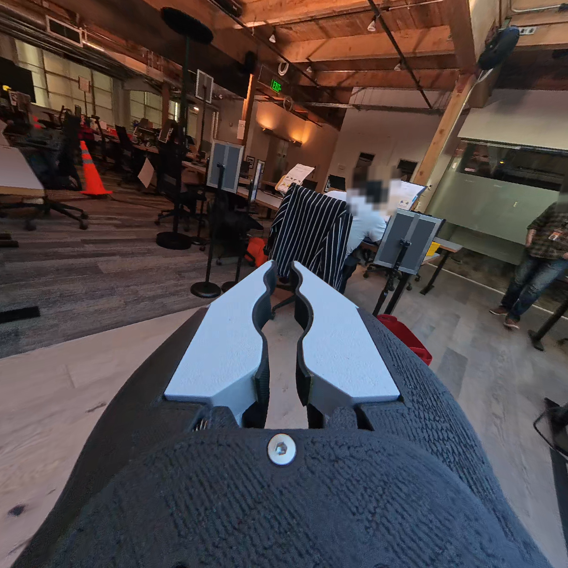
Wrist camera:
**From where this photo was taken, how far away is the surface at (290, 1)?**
~3.703 m.

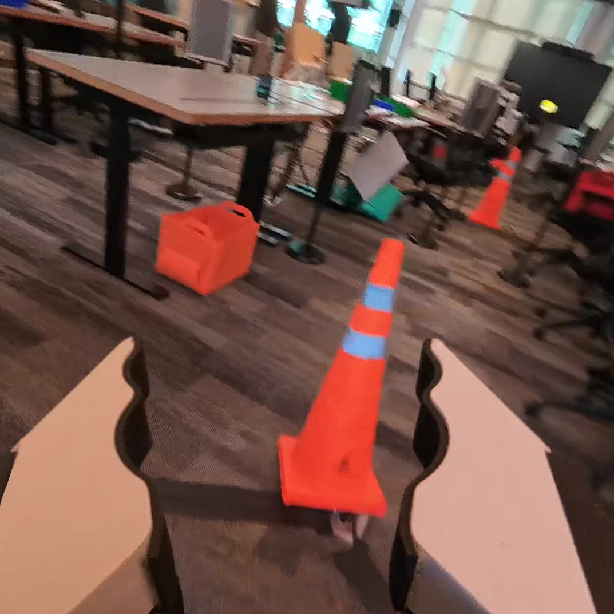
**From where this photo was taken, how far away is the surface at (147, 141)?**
~4.068 m.

